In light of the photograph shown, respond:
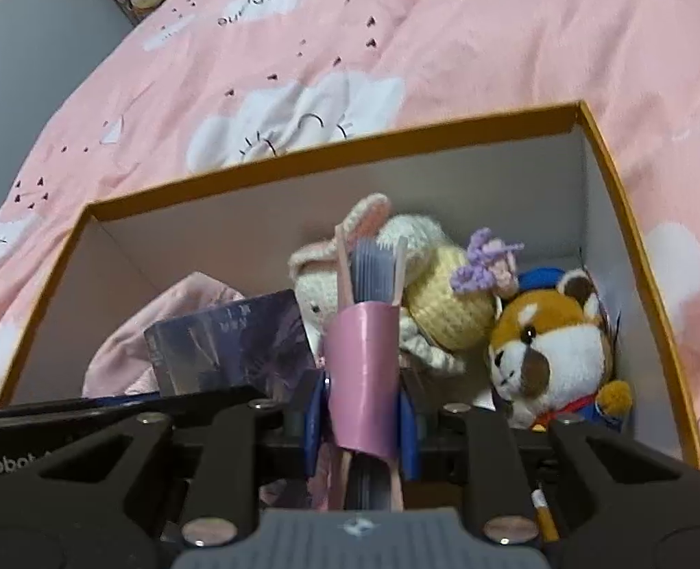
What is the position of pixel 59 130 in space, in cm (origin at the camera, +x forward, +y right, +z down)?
(76.1, -50.6, -26.1)

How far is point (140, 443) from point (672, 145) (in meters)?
0.260

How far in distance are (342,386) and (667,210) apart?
184 mm

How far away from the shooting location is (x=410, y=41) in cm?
41.1

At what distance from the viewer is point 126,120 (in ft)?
1.982

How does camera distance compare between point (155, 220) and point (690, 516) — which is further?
point (155, 220)

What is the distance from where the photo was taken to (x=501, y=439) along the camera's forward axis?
0.274ft

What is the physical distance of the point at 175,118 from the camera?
0.572 meters

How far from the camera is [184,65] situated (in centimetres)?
63.5

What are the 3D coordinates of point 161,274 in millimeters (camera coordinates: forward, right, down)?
(338, -130, -6)

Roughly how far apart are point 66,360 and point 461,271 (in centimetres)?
22.4

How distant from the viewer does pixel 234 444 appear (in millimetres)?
81

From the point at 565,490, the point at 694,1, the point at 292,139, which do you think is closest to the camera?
the point at 565,490

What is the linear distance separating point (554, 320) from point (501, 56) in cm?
21.8

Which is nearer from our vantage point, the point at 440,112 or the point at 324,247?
the point at 324,247

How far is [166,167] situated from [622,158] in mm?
396

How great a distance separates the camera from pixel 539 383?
19.3cm

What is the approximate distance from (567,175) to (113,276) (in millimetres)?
280

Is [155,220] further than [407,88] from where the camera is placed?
No

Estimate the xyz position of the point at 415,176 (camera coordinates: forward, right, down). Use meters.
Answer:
(0.252, 0.033, -0.054)

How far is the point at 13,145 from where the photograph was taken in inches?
55.03

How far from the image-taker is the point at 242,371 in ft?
0.636

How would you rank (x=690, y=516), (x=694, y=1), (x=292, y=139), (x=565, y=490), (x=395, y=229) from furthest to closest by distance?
(x=292, y=139), (x=694, y=1), (x=395, y=229), (x=565, y=490), (x=690, y=516)
